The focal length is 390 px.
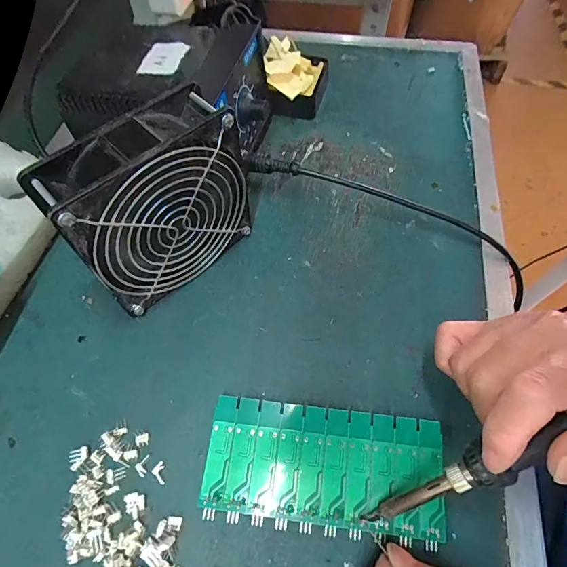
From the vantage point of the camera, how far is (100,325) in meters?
0.287

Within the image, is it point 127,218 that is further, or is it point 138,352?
point 138,352

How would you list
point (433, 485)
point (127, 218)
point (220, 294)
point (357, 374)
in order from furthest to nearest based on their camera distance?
point (220, 294)
point (357, 374)
point (127, 218)
point (433, 485)

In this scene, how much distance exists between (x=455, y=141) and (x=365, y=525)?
0.341 meters

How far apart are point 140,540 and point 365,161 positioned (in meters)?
0.340

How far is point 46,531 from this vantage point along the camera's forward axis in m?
0.224

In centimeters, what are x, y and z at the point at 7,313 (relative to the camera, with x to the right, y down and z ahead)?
(-20.9, 2.3, 29.2)

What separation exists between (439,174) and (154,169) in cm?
26.1

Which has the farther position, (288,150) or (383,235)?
(288,150)

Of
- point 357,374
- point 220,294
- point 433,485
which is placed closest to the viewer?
point 433,485

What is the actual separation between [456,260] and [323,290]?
111 mm

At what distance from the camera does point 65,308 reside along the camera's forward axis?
29.3 cm

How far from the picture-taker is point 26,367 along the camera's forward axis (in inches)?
10.75

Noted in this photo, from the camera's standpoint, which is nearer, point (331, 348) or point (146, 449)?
point (146, 449)

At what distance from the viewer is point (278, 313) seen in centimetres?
29.1

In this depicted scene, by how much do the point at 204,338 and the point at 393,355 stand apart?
135 mm

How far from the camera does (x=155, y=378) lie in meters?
0.267

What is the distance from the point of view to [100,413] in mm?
254

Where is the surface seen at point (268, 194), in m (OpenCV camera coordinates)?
(-0.013, -0.080, 0.347)

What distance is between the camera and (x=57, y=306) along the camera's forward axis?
0.966ft

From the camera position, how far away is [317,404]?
258mm

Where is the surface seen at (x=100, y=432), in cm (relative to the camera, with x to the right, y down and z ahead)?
(-11.7, 9.6, 24.8)

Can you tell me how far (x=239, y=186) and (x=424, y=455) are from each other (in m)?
0.211
